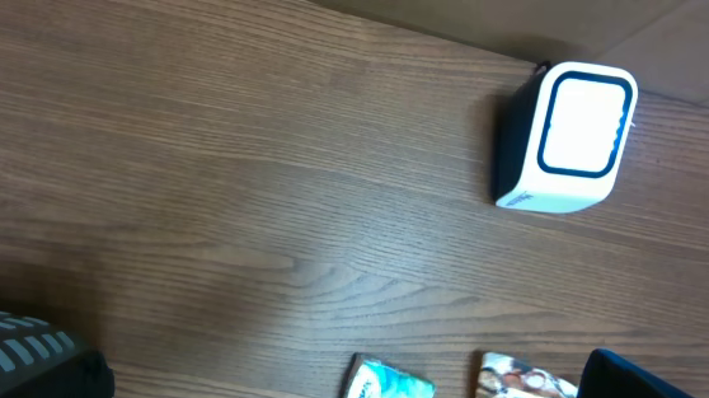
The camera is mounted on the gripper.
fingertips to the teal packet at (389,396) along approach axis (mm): 193
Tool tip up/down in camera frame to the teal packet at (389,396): down
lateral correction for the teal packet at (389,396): right
